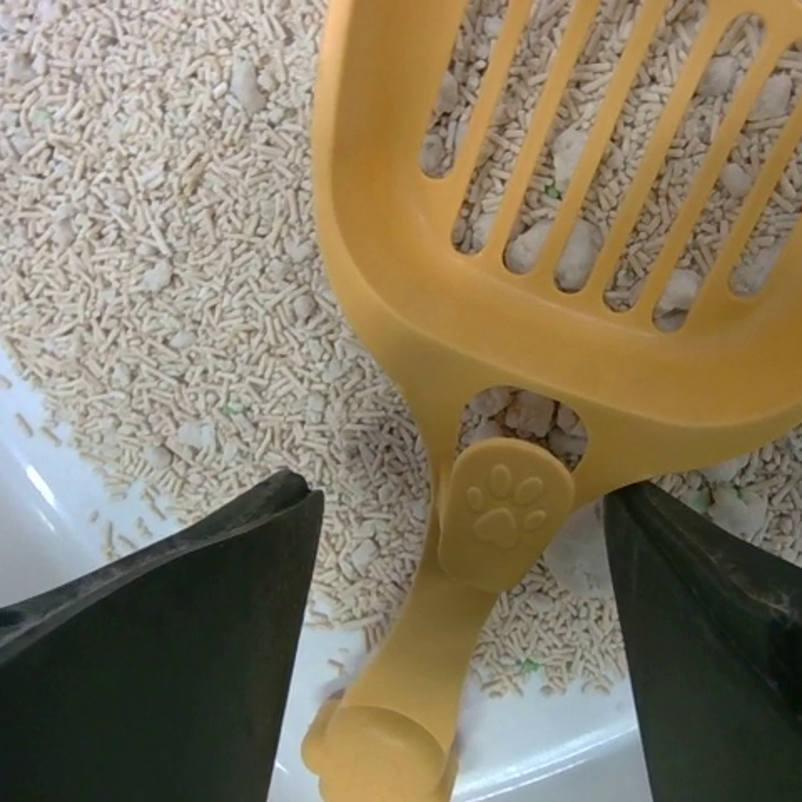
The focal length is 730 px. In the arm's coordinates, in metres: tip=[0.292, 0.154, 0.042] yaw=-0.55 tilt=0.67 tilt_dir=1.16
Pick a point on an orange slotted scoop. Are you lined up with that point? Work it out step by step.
Orange slotted scoop: pixel (689, 393)
Spot straight below the gripper: (459, 488)
Error right in the picture: about 0.044 m
Error up in the picture: about 0.022 m
Picture right, in the arm's axes = (cos(yaw), sin(yaw)) = (cos(-0.55), sin(-0.55)) = (0.853, -0.523)
Picture up, in the arm's axes = (-sin(yaw), cos(yaw)) = (0.523, 0.853)
Move = error right * picture right + error up * picture up = 0.044 * (0.853, -0.523) + 0.022 * (0.523, 0.853) = (0.049, -0.004) m
Target = tip + move = (0.292, 0.154) + (0.049, -0.004) = (0.341, 0.150) m
Distance to move = sqrt(0.049^2 + (-0.004)^2) = 0.049 m
Lined up (within 0.02 m)? 0.049 >= 0.02, so no
